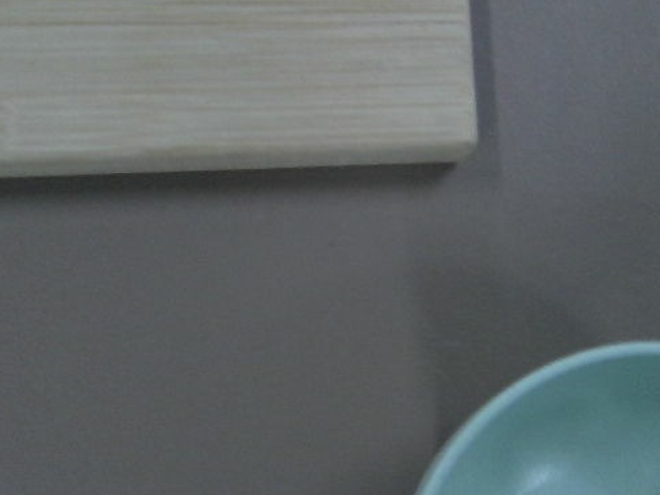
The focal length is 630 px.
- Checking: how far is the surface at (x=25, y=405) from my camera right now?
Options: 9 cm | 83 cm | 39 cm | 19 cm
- 19 cm
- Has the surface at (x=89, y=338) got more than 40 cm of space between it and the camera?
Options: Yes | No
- No
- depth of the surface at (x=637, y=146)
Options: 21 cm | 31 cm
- 21 cm
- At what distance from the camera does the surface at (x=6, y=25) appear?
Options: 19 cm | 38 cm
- 19 cm
